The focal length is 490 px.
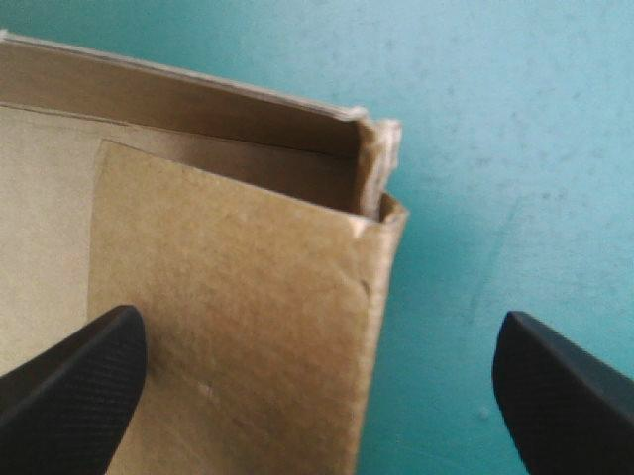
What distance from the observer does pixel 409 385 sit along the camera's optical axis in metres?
0.20

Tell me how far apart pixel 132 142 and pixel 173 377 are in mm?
105

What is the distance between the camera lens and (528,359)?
10.5 centimetres

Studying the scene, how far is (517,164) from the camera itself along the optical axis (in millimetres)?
182

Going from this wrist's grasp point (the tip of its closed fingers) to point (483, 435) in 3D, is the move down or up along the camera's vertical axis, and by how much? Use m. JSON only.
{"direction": "down", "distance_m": 0.057}

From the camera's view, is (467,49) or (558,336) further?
(467,49)

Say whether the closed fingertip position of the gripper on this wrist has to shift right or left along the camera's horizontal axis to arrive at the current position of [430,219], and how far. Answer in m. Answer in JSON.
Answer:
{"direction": "right", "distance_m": 0.043}

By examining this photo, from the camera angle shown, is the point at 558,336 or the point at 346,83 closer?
the point at 558,336

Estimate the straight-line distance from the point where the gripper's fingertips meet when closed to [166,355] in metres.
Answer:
0.04

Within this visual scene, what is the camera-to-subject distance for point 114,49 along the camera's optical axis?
194 millimetres

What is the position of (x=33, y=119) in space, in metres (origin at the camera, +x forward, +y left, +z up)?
(0.198, 0.113, 0.038)

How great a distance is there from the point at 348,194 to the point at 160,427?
0.10 m

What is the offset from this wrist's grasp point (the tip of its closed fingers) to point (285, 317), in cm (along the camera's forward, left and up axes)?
(-2.7, 0.7, 1.2)

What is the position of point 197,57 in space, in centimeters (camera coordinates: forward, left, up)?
(19.0, 4.6, 6.1)

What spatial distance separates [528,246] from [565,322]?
0.03m

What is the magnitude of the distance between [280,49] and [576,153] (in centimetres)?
11.5

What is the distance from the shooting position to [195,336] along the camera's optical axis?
117 millimetres

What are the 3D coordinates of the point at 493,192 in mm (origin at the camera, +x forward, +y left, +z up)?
(184, -67, 8)

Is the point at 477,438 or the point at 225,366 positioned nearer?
the point at 225,366

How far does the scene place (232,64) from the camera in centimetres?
18.9

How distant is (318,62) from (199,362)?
0.12m

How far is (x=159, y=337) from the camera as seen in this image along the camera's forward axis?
0.13 metres

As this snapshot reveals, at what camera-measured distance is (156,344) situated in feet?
0.43

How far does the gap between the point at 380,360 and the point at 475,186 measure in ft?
0.26

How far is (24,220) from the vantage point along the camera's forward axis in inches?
8.11
